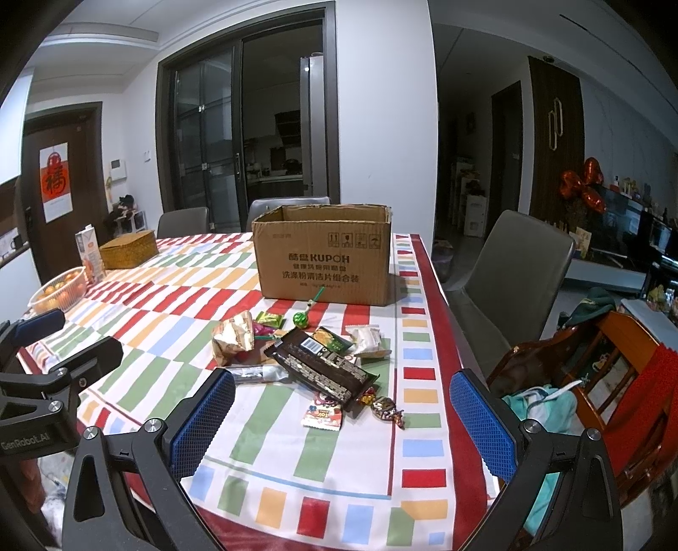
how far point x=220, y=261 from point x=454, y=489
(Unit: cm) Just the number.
73.4
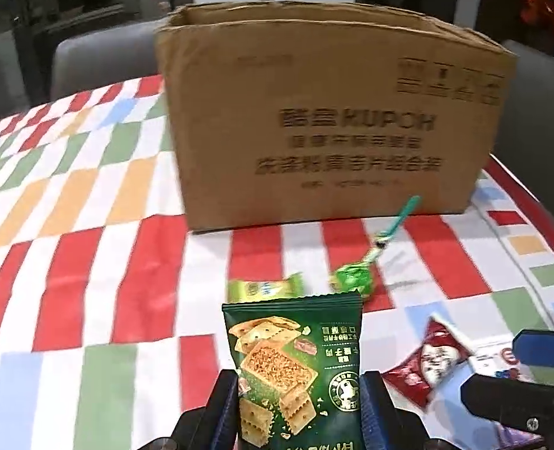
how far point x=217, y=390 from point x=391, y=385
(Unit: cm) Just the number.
10.4
